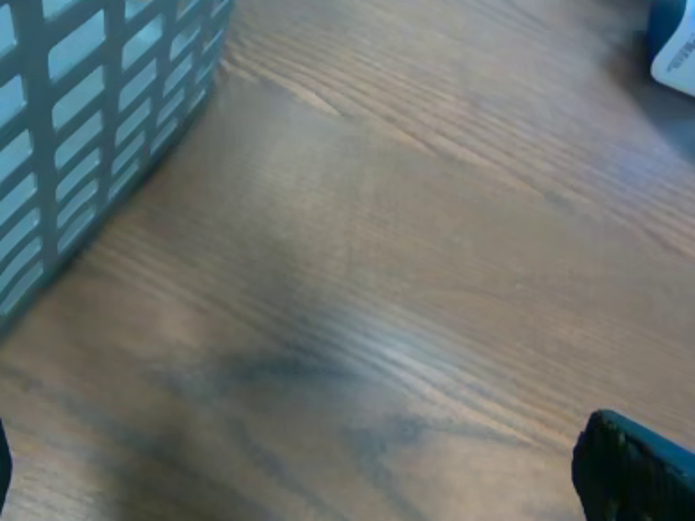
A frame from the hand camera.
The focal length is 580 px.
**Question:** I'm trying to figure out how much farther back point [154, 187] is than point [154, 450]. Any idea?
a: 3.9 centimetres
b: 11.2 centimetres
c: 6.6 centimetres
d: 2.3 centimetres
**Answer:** c

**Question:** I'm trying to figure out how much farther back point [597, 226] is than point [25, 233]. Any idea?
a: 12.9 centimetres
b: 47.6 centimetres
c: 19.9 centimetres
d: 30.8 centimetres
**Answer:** c

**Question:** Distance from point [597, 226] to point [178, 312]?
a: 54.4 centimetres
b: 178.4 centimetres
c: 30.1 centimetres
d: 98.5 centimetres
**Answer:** c

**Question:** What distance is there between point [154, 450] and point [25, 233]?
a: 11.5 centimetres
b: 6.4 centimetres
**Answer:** a

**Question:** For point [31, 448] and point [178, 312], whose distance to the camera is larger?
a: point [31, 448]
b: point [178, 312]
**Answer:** b

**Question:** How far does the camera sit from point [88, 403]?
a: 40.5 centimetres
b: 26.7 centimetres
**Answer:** b

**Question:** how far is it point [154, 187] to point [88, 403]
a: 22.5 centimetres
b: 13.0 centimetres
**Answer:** b

